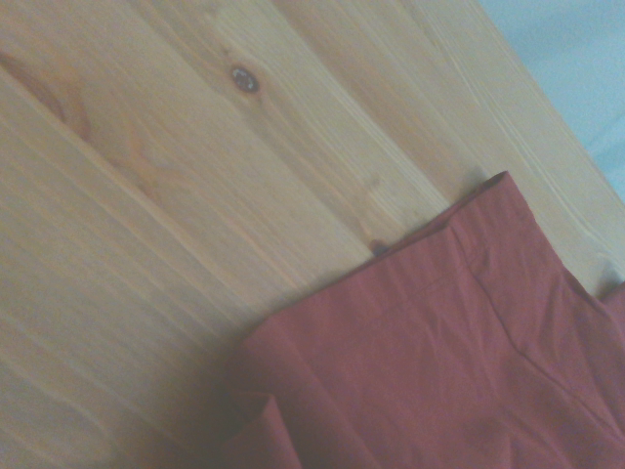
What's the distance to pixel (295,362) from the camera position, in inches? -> I'd say 6.1 inches.
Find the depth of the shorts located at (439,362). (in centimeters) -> It's about 20.7 centimeters away.
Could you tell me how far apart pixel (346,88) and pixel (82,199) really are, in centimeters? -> I'd say 12.1 centimeters.
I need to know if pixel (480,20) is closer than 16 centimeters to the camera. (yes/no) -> no
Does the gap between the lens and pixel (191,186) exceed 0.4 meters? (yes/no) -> no
